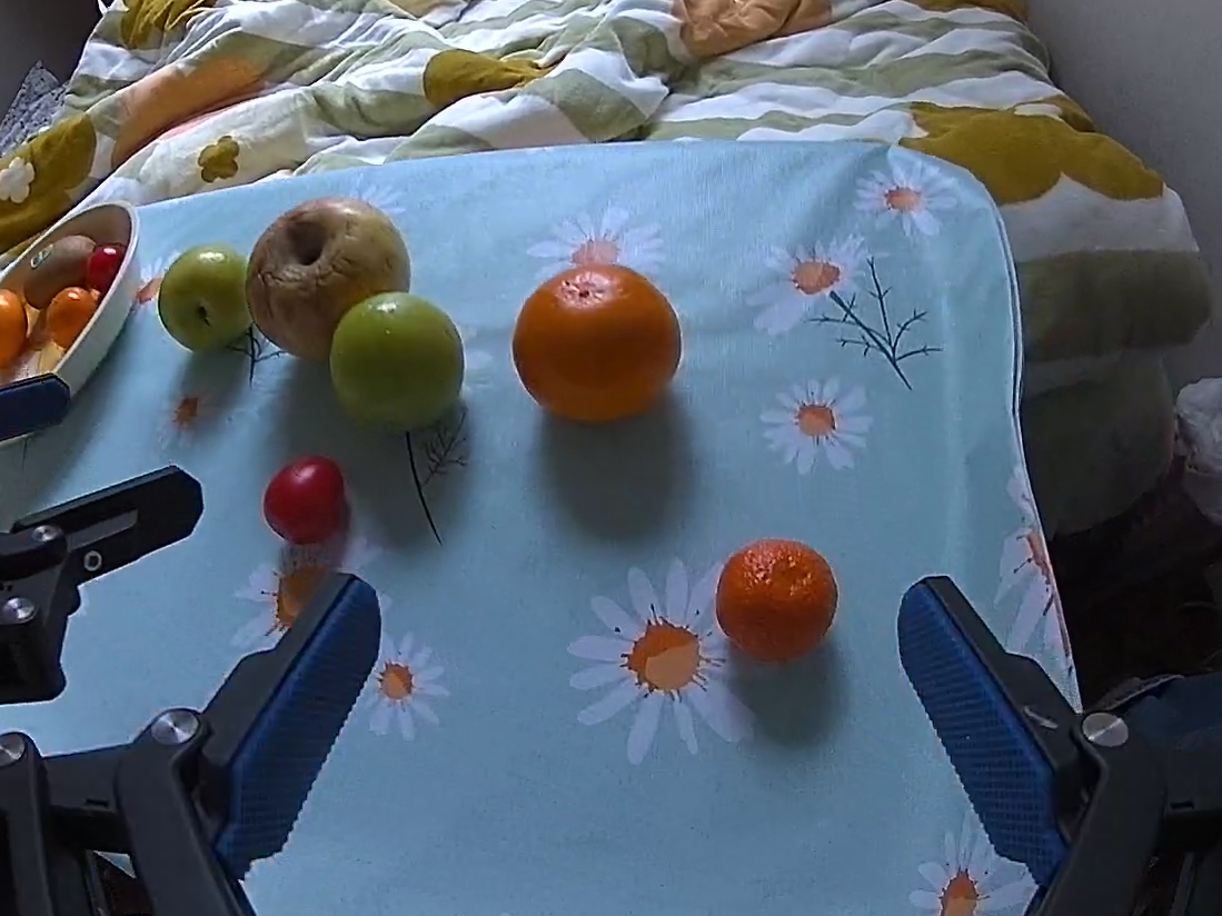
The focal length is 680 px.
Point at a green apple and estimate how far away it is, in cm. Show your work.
Location: (394, 355)
Edges: (391, 427), (402, 292)
Size in pixels = √((402 - 391)² + (427 - 292)²) = 135 px
Actual size ≈ 4.9 cm
Distance from the camera = focal length · actual size / size in pixels = 680 · 4.9 / 135 = 24.7 cm
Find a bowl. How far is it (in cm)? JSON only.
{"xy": [109, 223], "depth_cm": 36.2}
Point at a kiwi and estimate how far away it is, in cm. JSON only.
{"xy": [60, 264], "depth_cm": 33.0}
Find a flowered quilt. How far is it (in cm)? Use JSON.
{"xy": [498, 33], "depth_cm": 86.7}
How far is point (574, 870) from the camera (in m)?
0.167
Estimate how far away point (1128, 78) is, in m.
0.677
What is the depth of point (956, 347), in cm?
25.3
